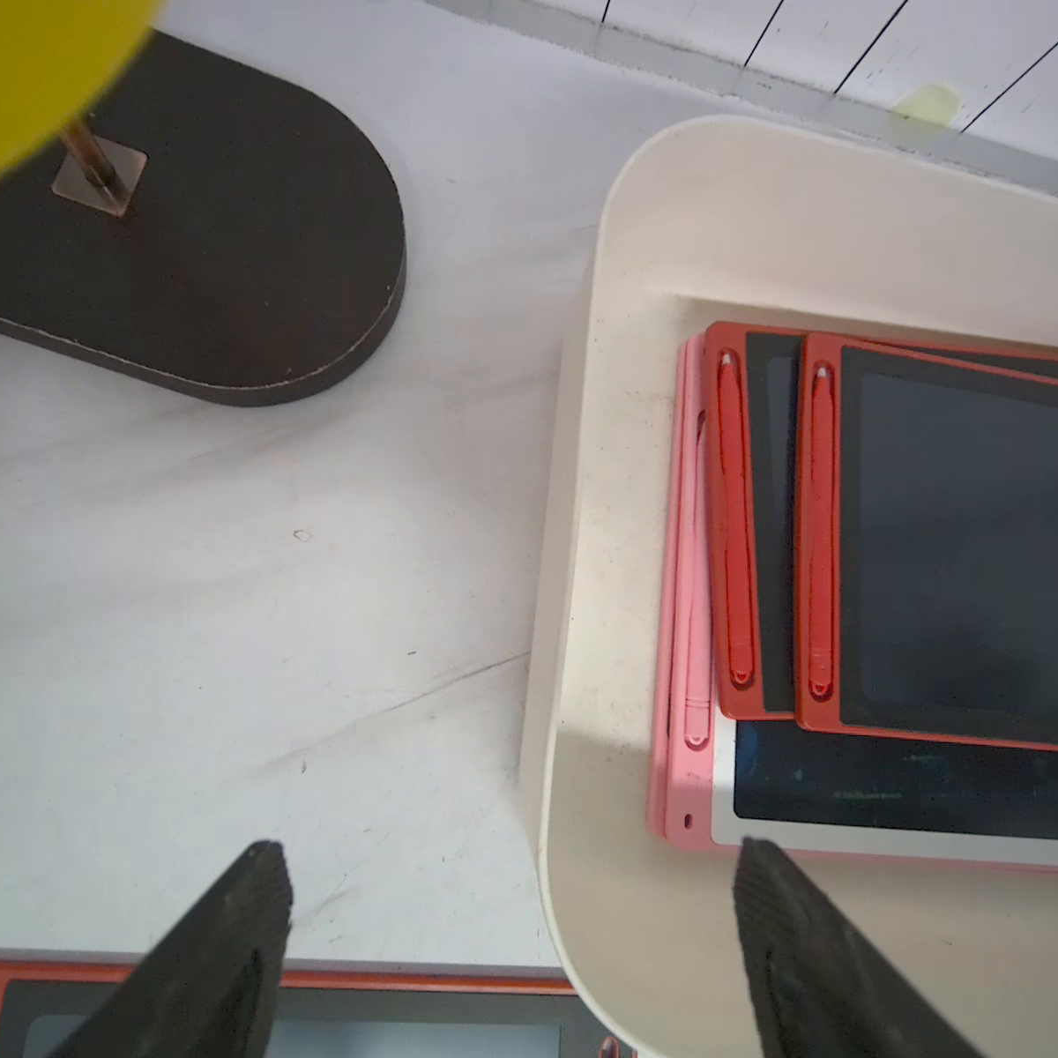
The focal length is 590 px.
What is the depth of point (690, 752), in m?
0.217
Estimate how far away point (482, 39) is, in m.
0.267
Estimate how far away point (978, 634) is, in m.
0.232
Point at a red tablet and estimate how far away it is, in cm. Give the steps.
Pixel: (1030, 597)
Edge pixels: (1026, 746), (1056, 381)
Size in pixels = sqrt((1056 - 1026)^2 + (746 - 381)^2) = 366 px
Real size ≈ 14.6 cm
Depth = focal length * real size / size in pixels = 590 * 14.6 / 366 = 23.5 cm
